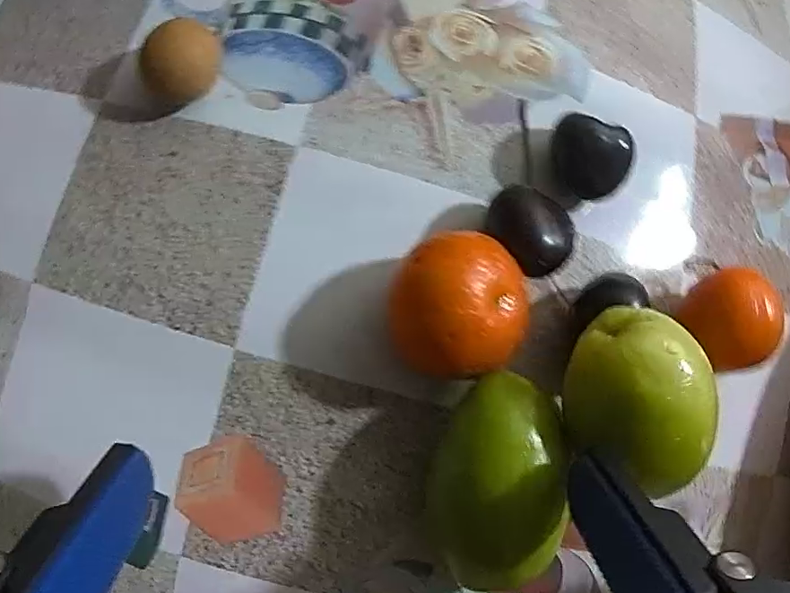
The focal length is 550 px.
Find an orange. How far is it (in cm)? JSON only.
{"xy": [460, 290], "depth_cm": 12.5}
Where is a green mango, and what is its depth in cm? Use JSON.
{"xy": [499, 460], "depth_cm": 11.5}
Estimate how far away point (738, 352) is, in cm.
13.2
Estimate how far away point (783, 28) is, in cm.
18.7
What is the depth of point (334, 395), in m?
0.150
